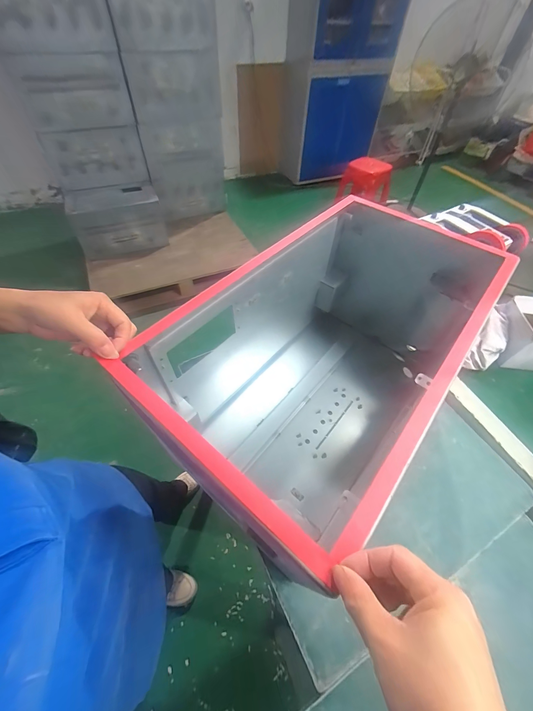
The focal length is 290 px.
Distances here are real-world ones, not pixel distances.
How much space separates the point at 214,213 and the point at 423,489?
7.678 feet

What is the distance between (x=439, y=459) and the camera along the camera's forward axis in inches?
22.17

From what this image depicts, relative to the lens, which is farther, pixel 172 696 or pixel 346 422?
pixel 172 696

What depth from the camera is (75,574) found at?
28.7 cm

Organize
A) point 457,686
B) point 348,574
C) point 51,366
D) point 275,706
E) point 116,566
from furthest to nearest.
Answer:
1. point 51,366
2. point 275,706
3. point 116,566
4. point 348,574
5. point 457,686

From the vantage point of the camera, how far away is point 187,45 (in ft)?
5.23

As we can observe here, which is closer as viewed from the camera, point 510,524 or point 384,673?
point 384,673

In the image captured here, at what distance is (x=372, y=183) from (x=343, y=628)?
2.66 meters

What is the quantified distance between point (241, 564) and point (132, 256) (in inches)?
72.59

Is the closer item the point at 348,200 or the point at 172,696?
the point at 348,200

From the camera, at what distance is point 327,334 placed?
2.626 feet

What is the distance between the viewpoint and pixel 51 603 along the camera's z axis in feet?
0.67

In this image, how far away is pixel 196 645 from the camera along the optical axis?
36.57 inches

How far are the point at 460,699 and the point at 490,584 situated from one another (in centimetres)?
49.8

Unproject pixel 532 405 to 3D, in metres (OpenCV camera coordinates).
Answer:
(0.604, 0.112, 0.651)

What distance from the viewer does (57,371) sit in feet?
4.96

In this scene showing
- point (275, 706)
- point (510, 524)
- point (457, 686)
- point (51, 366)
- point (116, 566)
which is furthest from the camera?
point (51, 366)

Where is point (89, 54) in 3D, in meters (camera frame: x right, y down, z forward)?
(-0.909, -1.551, 1.467)

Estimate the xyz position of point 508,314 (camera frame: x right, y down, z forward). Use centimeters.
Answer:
(57.9, -10.0, 68.4)

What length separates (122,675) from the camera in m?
0.34

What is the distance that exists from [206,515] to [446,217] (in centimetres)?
134.2

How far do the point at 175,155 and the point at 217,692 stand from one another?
248.6 cm

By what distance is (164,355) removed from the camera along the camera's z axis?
1.246 feet
